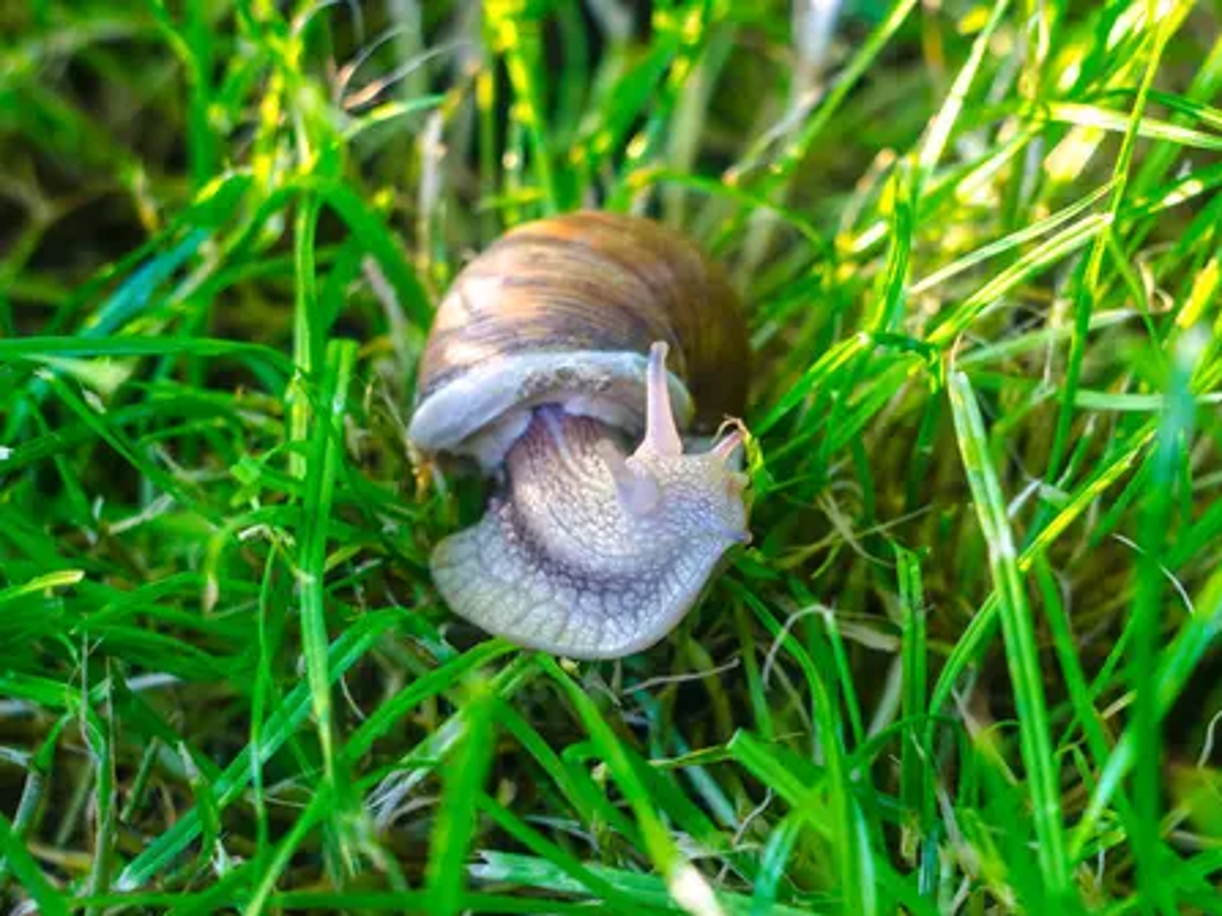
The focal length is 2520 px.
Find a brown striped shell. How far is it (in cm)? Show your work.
Pixel: (578, 334)
Edges: (422, 370), (734, 296)
Apparent size = sqrt((734 - 422)**2 + (370 - 296)**2) = 321 px
Real size ~ 3.8 cm
Depth = focal length * real size / apparent size = 2520 * 3.8 / 321 = 29.8 cm
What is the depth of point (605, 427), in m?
0.307
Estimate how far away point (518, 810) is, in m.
0.284
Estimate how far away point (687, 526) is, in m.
0.282
